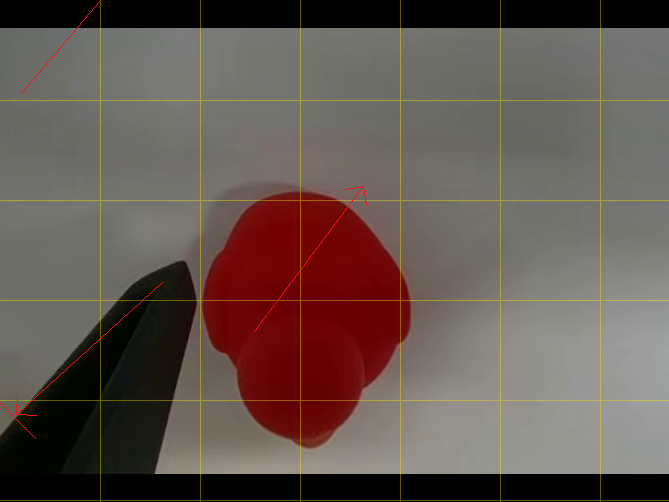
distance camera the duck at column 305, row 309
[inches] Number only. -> 6
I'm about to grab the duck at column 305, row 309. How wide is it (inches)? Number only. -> 2
